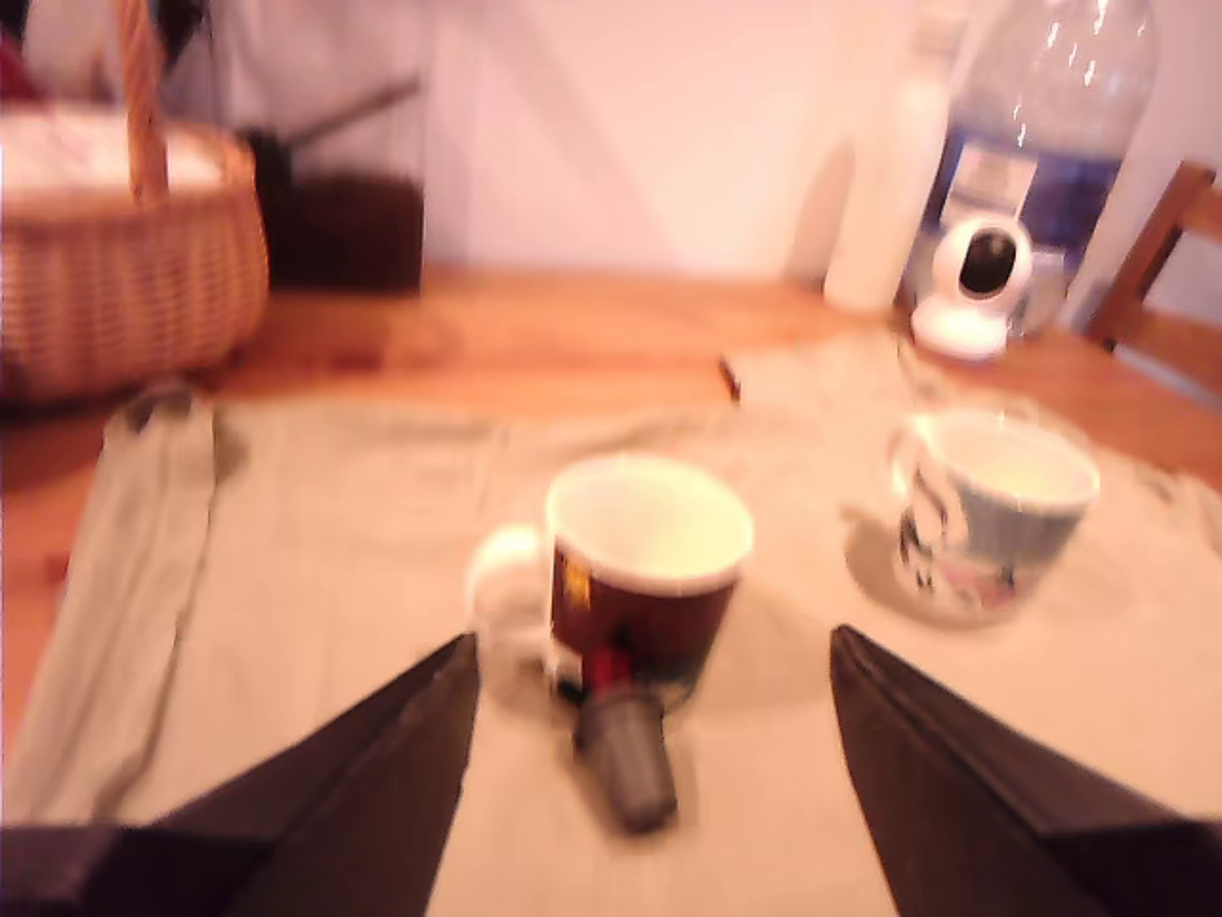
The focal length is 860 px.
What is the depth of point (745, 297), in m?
0.827
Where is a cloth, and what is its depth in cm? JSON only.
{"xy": [340, 520], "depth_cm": 42.5}
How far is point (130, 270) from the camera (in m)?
0.452
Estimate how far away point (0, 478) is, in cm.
42.0
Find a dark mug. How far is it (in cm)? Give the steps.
Position in the image: (642, 549)
Endpoints: (562, 675), (652, 458)
Size in the image = √((652 − 562)² + (675 − 458)²) = 235 px
Actual size ≈ 9.8 cm
Depth = focal length × actual size ÷ size in the image = 860 × 9.8 ÷ 235 = 35.9 cm
